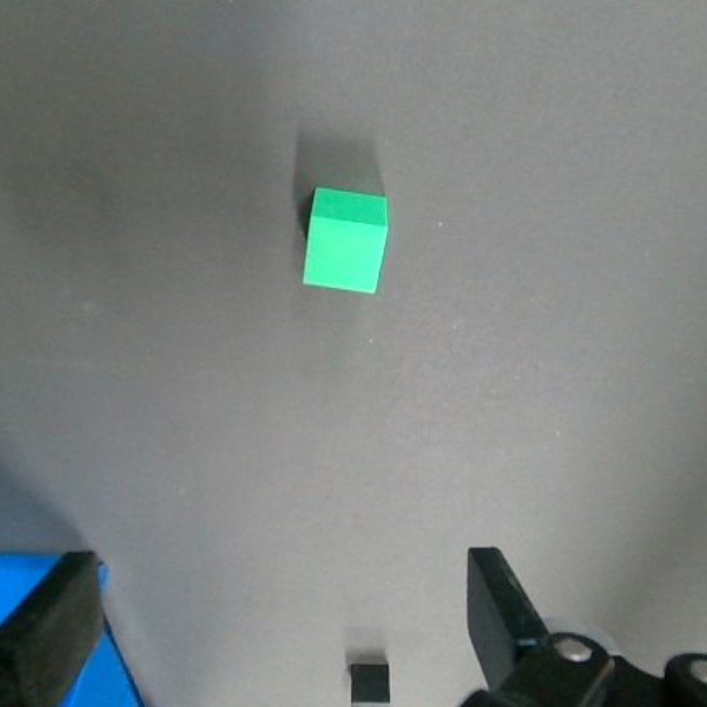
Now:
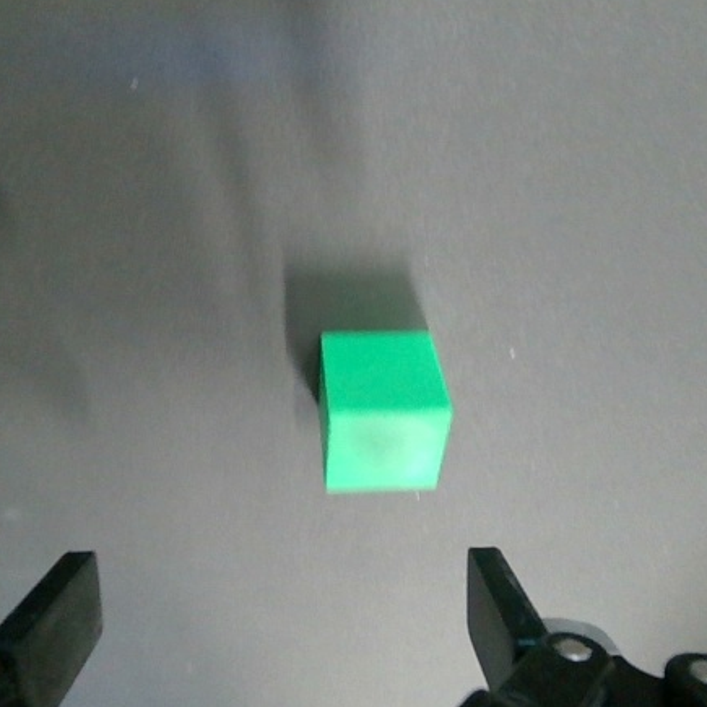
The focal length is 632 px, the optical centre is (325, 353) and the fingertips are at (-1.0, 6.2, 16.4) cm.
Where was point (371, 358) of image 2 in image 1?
[344, 200]
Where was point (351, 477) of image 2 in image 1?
[319, 275]
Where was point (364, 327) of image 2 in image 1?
[344, 187]
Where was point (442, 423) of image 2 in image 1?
[380, 238]
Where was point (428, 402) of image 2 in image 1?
[372, 221]
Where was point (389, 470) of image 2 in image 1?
[344, 274]
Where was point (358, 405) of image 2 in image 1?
[329, 218]
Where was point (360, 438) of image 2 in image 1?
[327, 243]
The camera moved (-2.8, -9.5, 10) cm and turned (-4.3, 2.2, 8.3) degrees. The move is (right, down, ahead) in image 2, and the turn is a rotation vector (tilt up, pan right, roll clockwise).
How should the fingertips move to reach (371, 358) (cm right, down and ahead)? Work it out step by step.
Same point in image 1: (344, 200)
Lens distortion: small
With the camera's turn undone = (344, 200) rotated by (4.3, -2.2, -8.3) degrees = (294, 149)
Parallax in y = 149 - 358 = -209 px
Pixels from centre = 149 - 353 = -204 px
Depth = (focal length × move down - pixels from centre × move ahead) / parallax = (632 × (-9.5) - (-204) × 10) / (-209) = (-6004 - (-2040)) / (-209) = -3964 / (-209) = 19.0 cm
Right of the camera = (x - centre x) × depth / focal length = (371 - 325) × 19.0 / 632 = 1.4 cm
Down from the camera = (y - centre y) × depth / focal length = (358 - 353) × 19.0 / 632 = 0.2 cm
Offset = (right, down, depth) - fingertips = (1.4, 0.2, 19.0) - (-1.0, 6.2, 16.4) = (2.4, -6.0, 2.6) cm
Between the fingers? no
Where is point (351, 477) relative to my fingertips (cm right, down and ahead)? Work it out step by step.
Same point in image 1: (319, 275)
Lens distortion: small
With the camera's turn undone = (319, 275) rotated by (4.3, -2.2, -8.3) degrees = (280, 230)
Parallax in y = 230 - 477 = -247 px
Pixels from centre = 230 - 353 = -123 px
Depth = (focal length × move down - pixels from centre × move ahead) / parallax = (632 × (-9.5) - (-123) × 10) / (-247) = (-6004 - (-1230)) / (-247) = -4774 / (-247) = 19.3 cm
Right of the camera = (x - centre x) × depth / focal length = (351 - 325) × 19.3 / 632 = 0.8 cm
Down from the camera = (y - centre y) × depth / focal length = (477 - 353) × 19.3 / 632 = 3.8 cm
Offset = (right, down, depth) - fingertips = (0.8, 3.8, 19.3) - (-1.0, 6.2, 16.4) = (1.8, -2.4, 2.9) cm
Between the fingers? no
